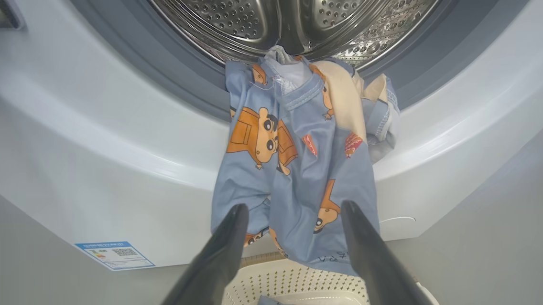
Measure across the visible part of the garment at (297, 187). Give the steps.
Real span ≈ 18.8 cm
Edges: (291, 259), (310, 63)
Apparent span = √((310 − 291)² + (259 − 63)²) = 197 px
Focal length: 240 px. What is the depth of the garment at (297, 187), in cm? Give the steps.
Distance = focal length × real span / apparent span = 240 × 18.8 / 197 = 22.9 cm
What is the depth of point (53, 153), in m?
0.187
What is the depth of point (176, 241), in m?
0.315
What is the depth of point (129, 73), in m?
0.173
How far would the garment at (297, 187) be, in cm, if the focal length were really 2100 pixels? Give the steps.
Distance = focal length × real span / apparent span = 2100 × 18.8 / 197 = 200.4 cm
